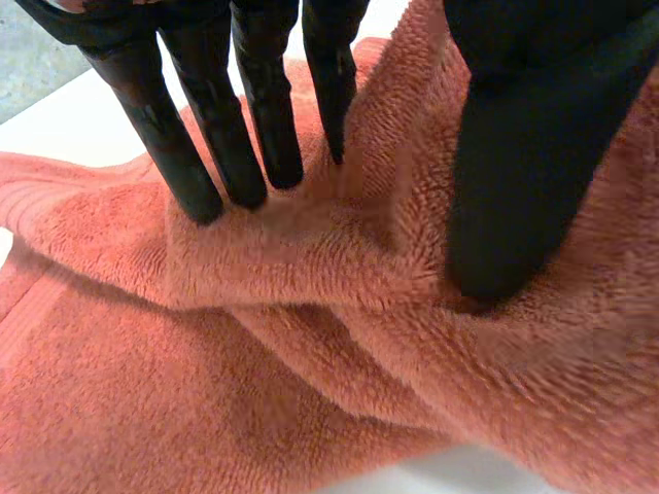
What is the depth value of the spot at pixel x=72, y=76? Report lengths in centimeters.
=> The spot at pixel x=72, y=76 sits about 55.3 centimeters away.
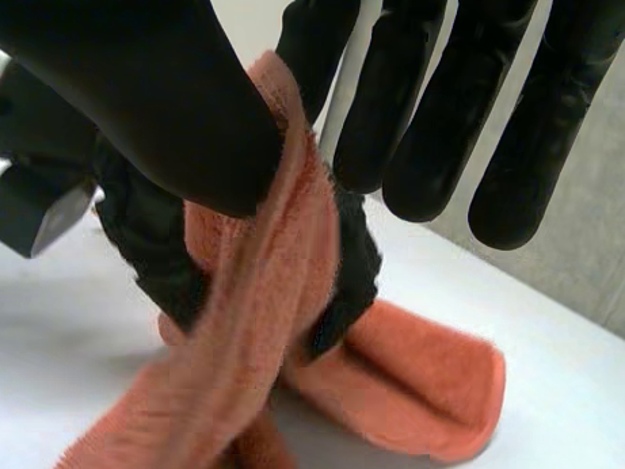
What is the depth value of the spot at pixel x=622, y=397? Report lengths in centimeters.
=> The spot at pixel x=622, y=397 sits about 50.6 centimeters away.
